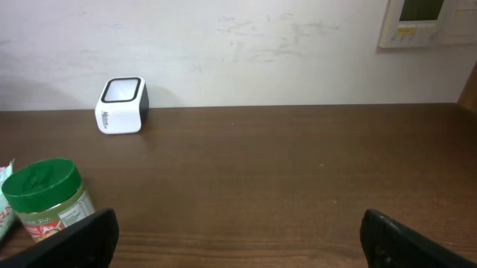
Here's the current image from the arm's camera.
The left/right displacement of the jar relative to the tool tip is 196 mm left.
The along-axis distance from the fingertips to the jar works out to 123 mm.
